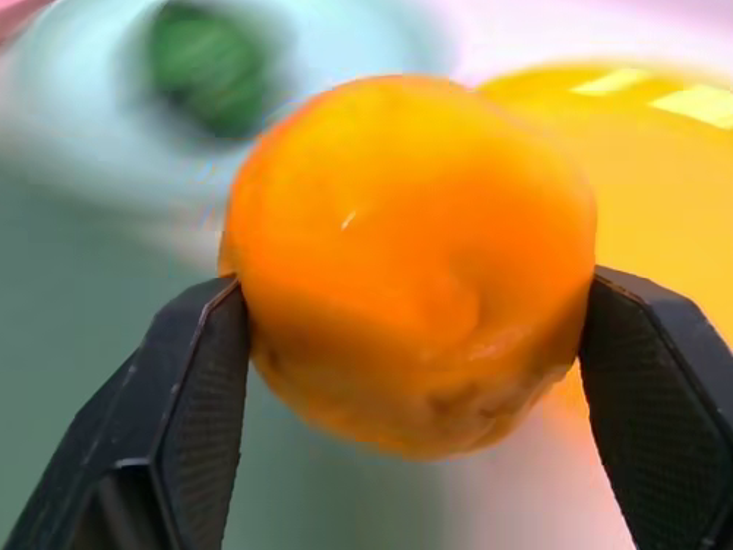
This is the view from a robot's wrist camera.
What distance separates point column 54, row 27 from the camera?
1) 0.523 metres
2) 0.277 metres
2)
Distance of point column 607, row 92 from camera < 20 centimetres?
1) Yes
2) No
2)
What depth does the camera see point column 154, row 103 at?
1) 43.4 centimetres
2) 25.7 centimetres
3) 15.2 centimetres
2)
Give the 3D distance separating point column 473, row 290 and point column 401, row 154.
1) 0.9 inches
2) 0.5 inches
1)
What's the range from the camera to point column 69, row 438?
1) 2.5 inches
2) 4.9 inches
1)
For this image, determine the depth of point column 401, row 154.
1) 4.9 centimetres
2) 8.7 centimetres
2)
